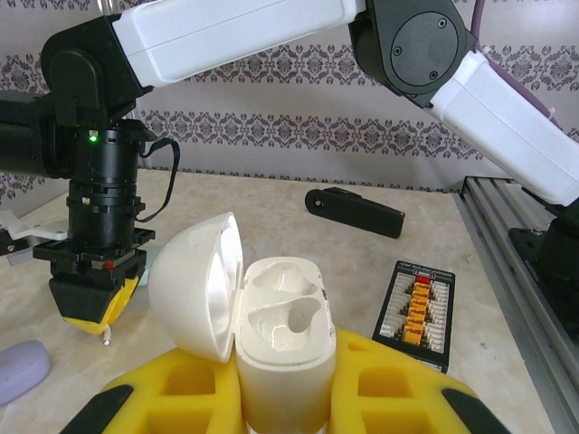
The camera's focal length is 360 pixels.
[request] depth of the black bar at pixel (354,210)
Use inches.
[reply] 21.3 inches
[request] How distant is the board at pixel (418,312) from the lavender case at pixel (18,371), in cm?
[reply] 36.4 centimeters
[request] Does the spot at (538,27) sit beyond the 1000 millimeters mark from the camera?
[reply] Nope
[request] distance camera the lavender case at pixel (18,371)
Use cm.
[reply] 29.7 centimeters
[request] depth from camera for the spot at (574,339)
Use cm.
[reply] 35.4 centimeters
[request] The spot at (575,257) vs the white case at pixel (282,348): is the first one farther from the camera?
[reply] Yep
